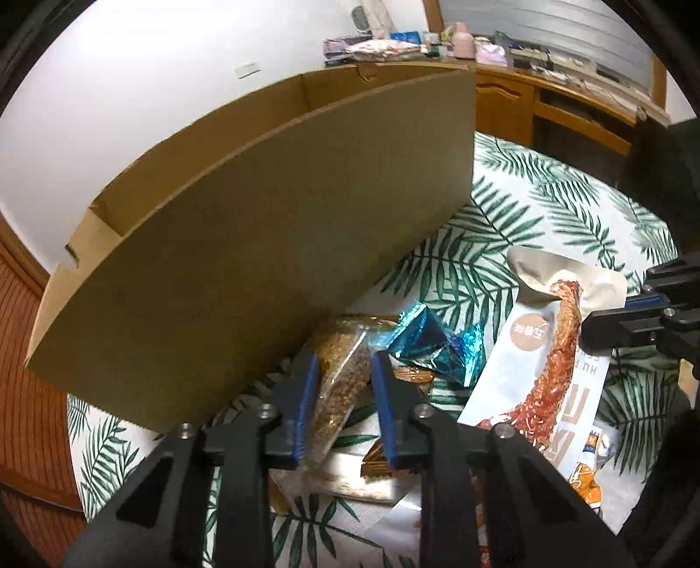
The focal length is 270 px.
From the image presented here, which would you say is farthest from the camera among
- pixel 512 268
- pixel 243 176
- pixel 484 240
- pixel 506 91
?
pixel 506 91

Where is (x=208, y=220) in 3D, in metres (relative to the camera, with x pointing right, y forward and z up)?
(-0.048, 0.082, 0.024)

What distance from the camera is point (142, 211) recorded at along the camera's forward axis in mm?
227

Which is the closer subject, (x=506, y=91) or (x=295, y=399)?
(x=295, y=399)

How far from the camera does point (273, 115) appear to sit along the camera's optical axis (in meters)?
0.267

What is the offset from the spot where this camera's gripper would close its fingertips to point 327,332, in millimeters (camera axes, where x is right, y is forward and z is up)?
(-11, 15, 12)

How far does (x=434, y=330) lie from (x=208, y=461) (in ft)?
0.397

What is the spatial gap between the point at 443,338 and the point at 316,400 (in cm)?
6.9

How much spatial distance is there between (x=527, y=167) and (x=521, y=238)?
0.135 meters

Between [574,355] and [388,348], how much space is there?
0.106 m

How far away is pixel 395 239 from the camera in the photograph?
0.556 feet

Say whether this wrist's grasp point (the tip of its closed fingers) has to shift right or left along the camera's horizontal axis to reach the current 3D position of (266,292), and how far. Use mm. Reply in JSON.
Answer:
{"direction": "left", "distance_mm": 38}

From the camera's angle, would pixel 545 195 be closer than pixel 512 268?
No

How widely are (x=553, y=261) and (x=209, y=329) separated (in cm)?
20.6

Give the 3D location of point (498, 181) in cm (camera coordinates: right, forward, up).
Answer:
(15.5, 22.9, 11.2)

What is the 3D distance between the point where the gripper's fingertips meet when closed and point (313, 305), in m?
0.039

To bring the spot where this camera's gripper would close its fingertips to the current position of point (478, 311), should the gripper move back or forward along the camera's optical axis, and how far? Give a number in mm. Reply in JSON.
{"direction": "forward", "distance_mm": 25}

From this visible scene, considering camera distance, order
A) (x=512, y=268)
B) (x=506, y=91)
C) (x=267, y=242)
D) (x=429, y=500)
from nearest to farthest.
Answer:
(x=429, y=500) < (x=267, y=242) < (x=512, y=268) < (x=506, y=91)

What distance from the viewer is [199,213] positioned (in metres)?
0.078

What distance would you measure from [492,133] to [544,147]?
0.324 m

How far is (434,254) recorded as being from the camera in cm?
18.8

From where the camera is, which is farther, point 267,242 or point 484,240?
point 484,240

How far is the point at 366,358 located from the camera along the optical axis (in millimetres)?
127

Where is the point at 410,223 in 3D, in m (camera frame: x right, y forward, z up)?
(0.041, 0.170, 0.044)

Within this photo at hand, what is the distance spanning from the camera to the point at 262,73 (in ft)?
4.424

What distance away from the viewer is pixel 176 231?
0.248 feet

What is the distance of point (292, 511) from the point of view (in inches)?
4.15
